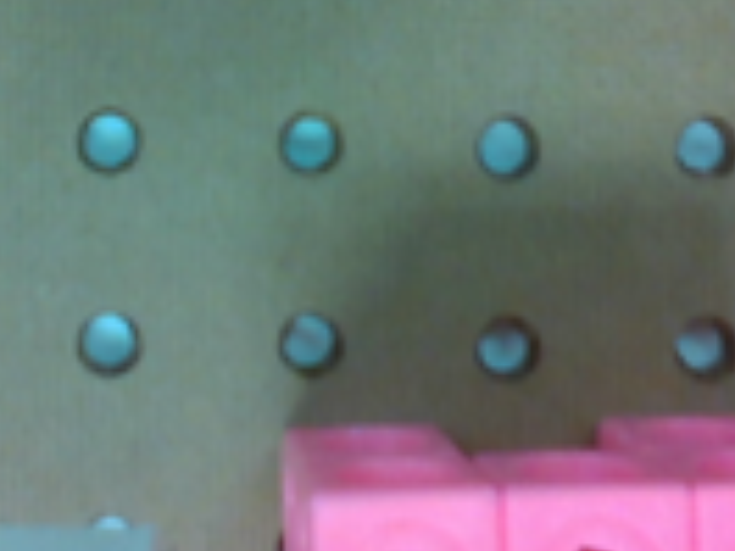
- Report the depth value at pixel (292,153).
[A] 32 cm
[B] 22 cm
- [B] 22 cm
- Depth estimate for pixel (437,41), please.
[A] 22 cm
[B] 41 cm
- [A] 22 cm
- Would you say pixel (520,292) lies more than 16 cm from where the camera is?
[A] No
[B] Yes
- [B] Yes
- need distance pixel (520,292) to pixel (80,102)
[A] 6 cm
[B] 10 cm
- [A] 6 cm
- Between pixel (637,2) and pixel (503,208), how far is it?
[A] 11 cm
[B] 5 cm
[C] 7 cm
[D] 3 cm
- [D] 3 cm
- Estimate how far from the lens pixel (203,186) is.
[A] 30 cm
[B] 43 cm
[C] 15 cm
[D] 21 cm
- [D] 21 cm
